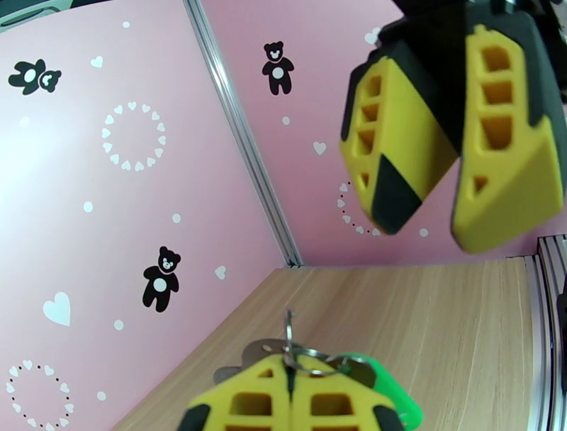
How far does the camera sit from point (477, 234) in millimeters?
=> roughly 63 mm
Point (121, 132) or point (317, 111), farther from camera?
=> point (317, 111)
Estimate how far from the lens point (102, 123) is. In millimeters, please.
=> roughly 533 mm
